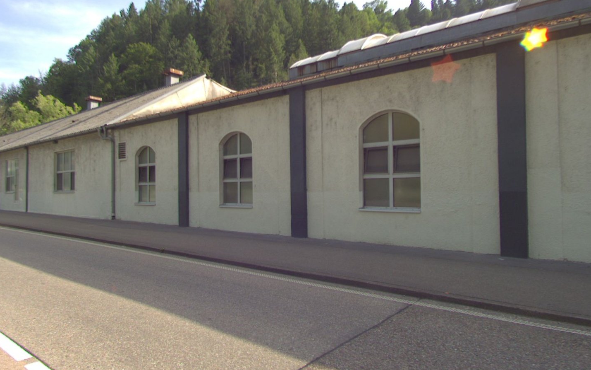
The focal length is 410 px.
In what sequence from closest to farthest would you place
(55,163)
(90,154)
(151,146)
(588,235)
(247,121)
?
(588,235) < (247,121) < (151,146) < (90,154) < (55,163)

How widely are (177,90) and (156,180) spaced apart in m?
6.42

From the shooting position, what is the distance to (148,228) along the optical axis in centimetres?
1318

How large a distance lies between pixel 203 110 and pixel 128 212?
19.0 ft

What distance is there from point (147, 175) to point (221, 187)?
4.31 metres

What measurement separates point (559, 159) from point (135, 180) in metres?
13.8

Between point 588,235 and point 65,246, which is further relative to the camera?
point 65,246

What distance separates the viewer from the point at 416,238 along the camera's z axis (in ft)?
29.1

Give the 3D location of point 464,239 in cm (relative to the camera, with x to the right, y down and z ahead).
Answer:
(328, 102, 828)

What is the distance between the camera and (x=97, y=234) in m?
11.3

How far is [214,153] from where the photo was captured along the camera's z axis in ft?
42.0

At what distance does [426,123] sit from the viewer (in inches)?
344

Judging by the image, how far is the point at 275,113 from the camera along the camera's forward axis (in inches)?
443

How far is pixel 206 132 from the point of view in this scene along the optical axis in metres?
13.1

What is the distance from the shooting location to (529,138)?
7.58m

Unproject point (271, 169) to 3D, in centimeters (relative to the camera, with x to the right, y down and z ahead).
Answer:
(-66, -42, 1130)

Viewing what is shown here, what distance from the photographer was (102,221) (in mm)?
15985

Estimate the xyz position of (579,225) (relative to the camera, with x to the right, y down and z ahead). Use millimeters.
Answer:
(4698, 639, 7162)

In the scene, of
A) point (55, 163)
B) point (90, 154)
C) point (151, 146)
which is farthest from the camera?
point (55, 163)

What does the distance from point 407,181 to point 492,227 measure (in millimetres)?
3270

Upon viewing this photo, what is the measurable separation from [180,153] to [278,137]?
4236 millimetres

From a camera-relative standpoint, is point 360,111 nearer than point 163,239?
Yes

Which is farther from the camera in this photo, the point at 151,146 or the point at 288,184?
the point at 151,146
